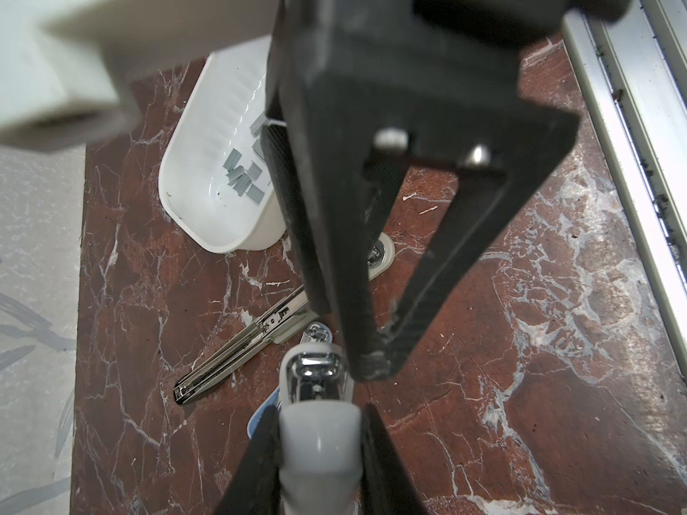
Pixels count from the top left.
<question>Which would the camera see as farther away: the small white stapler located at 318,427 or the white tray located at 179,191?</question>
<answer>the white tray</answer>
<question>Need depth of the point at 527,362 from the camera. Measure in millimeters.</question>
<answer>220 mm</answer>
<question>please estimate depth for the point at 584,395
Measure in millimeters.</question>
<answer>206 mm</answer>
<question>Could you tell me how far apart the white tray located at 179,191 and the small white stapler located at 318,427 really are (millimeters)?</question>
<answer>329 mm</answer>
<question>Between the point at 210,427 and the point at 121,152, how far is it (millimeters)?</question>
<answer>446 mm</answer>
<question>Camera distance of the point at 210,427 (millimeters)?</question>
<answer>325 mm</answer>
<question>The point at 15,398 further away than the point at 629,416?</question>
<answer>yes</answer>
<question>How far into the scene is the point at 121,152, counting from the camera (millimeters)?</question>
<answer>471 mm</answer>
